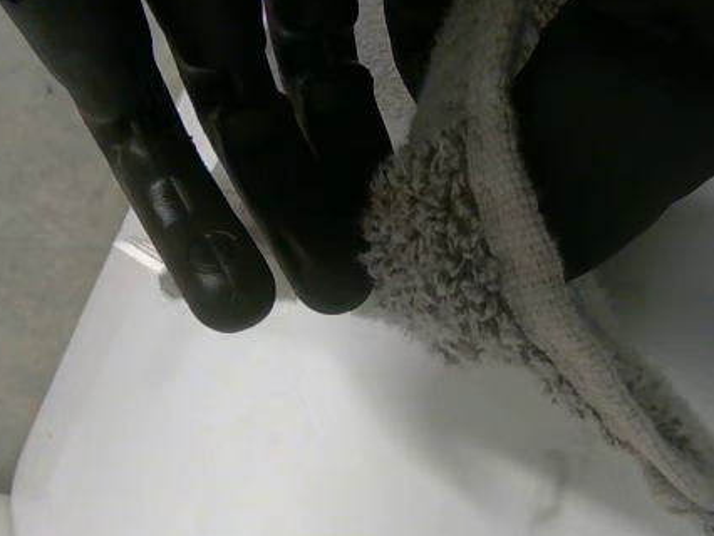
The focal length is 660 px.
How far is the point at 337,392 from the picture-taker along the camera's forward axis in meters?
0.229

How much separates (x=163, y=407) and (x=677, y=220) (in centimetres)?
29.7

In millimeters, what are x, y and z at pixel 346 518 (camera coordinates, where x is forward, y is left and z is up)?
(199, 3, -78)

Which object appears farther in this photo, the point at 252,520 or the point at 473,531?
the point at 252,520

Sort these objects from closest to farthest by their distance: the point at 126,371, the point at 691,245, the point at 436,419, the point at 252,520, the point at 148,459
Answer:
the point at 691,245 < the point at 436,419 < the point at 252,520 < the point at 148,459 < the point at 126,371

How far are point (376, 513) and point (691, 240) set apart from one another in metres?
0.115

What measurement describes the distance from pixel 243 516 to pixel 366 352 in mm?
85

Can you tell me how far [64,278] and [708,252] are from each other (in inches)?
23.61

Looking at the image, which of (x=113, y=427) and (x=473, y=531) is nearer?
(x=473, y=531)

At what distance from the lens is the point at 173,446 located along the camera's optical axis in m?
0.333

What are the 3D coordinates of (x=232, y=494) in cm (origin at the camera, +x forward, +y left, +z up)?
(26.3, 5.0, -9.2)

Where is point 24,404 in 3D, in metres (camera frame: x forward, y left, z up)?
(0.625, 0.309, -0.128)

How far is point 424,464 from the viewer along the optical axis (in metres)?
0.180

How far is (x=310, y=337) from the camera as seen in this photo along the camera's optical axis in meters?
0.259

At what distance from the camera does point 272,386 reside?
10.63 inches

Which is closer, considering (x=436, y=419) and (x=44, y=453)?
(x=436, y=419)

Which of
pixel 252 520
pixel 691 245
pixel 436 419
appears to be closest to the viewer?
pixel 691 245

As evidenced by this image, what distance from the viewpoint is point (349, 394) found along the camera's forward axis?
22.2cm

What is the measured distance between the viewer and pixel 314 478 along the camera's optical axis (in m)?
0.221

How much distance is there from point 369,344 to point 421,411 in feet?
0.134

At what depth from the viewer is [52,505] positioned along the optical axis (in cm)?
47.4

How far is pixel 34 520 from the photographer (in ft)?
1.647

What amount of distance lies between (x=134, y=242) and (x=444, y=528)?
0.458 meters
